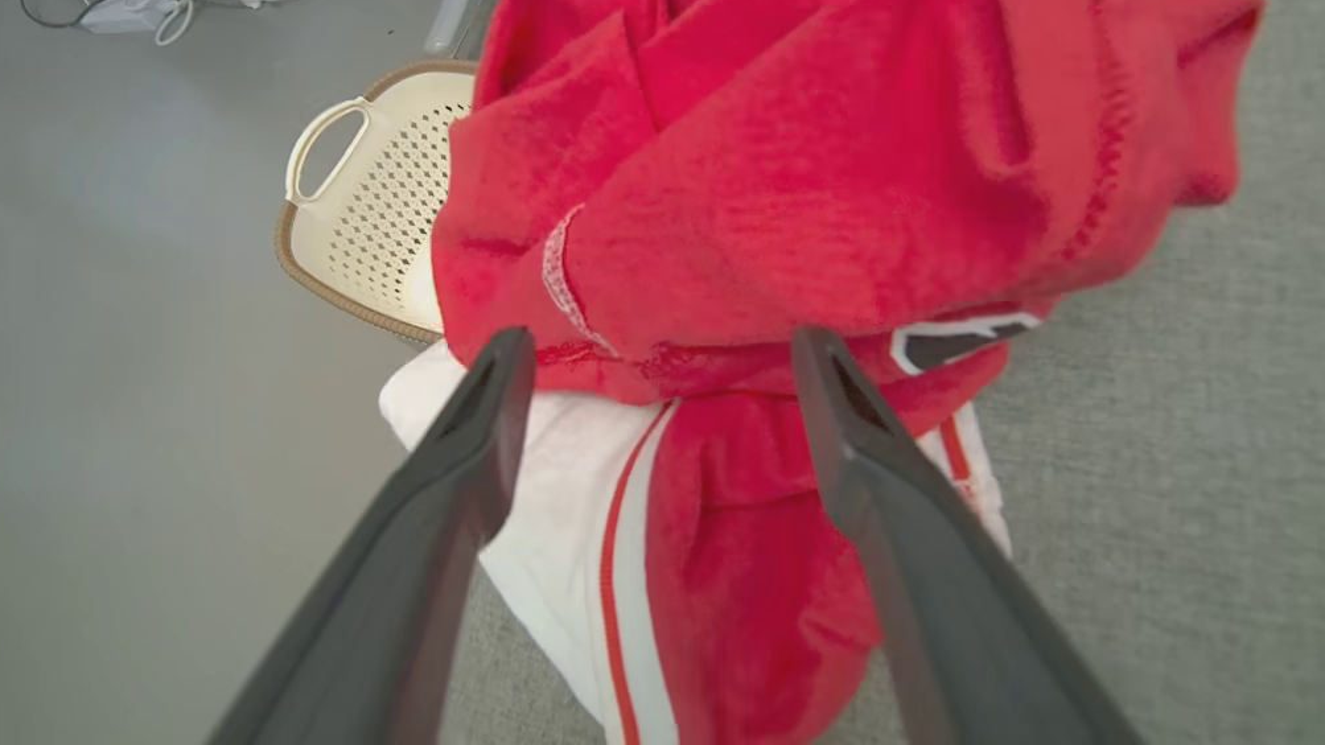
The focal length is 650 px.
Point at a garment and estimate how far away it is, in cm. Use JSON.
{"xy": [859, 82], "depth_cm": 9.9}
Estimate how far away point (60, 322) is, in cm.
85.2
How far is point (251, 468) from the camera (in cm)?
65.8
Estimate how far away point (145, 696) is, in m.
0.594
